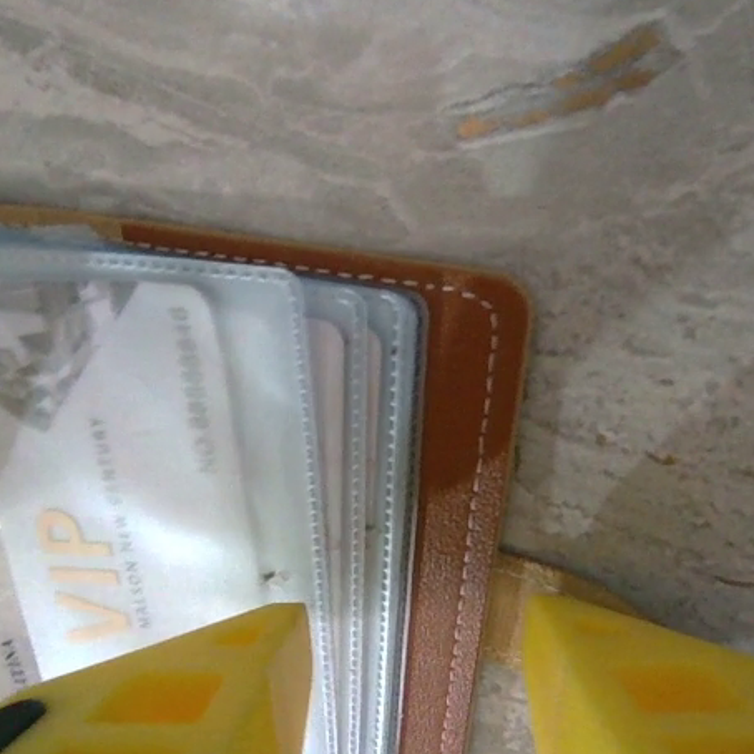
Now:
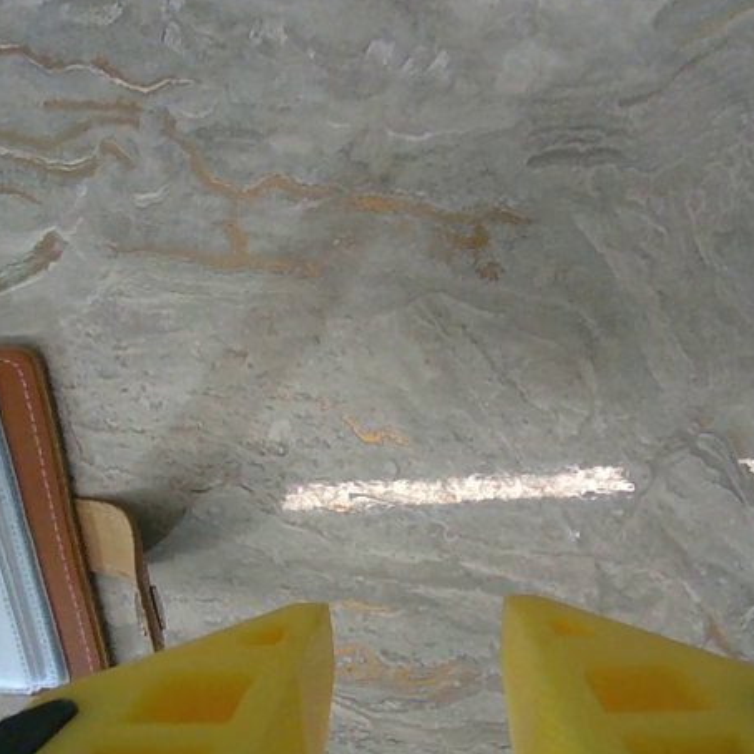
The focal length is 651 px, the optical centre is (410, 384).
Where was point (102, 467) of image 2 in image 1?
[548, 501]
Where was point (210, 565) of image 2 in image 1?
hidden
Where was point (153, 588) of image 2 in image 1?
hidden
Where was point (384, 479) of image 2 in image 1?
out of view
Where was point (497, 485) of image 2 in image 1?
out of view
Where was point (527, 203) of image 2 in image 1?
out of view
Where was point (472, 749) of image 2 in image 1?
out of view
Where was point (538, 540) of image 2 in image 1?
out of view
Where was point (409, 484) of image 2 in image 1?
out of view
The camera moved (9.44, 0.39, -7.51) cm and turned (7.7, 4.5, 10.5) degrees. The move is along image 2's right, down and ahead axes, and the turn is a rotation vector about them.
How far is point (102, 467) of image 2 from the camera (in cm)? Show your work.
In image 1: (548, 501)
Lens distortion: small
Without the rotation = (548, 501) rotated by (-7.7, -4.5, -10.5) degrees = (526, 568)
Parallax in x = 526 − 102 = 424 px
Pixels from centre = 526 − 410 = 116 px
Depth = (focal length × move right − pixels from centre × move ahead) / parallax = (651 × 9.44 − 116 × (-7.51)) / 424 = (6145.44 − (-871.16)) / 424 = 7016.6 / 424 = 16.5 cm
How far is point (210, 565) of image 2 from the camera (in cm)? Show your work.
In image 1: hidden, so can't triangulate
Depth by eye ≈ 16.8 cm
